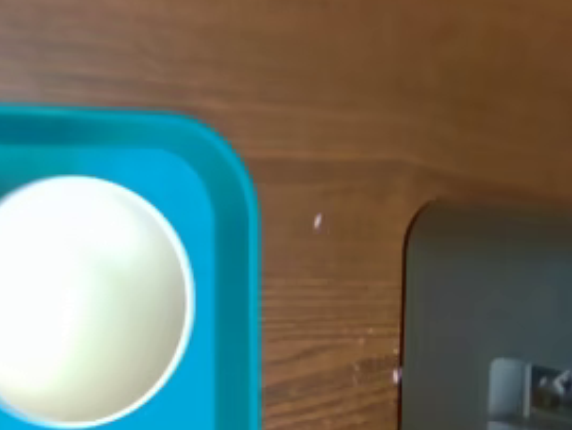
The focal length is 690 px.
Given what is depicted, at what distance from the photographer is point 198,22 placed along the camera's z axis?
323mm

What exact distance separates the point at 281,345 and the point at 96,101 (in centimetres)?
15.1

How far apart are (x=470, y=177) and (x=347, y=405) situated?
15.1cm

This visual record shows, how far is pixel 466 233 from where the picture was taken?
37.6cm

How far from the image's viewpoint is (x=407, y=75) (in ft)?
1.317

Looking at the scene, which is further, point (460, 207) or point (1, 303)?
point (460, 207)

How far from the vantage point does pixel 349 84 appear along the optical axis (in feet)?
1.237

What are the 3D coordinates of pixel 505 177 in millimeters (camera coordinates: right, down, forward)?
(125, -21, 449)

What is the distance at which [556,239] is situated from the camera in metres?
0.339

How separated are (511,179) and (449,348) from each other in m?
0.126

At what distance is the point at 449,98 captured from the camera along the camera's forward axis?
0.421m

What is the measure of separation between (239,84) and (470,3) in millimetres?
165

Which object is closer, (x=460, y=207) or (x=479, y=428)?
(x=479, y=428)

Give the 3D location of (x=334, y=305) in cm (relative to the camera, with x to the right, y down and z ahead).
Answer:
(2.4, 4.7, 37.2)

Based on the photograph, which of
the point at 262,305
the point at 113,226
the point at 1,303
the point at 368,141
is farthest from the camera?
the point at 368,141

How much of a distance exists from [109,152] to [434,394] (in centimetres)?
21.4

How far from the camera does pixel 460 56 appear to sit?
16.72 inches

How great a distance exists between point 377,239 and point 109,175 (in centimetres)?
15.9

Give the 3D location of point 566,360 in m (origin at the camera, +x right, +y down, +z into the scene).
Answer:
(0.119, 0.064, 0.331)

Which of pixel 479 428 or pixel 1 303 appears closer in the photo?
pixel 1 303

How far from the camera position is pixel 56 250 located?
0.196 metres

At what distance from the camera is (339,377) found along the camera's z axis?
14.73 inches

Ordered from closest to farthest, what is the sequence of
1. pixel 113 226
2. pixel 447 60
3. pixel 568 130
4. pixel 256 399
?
pixel 113 226, pixel 256 399, pixel 447 60, pixel 568 130
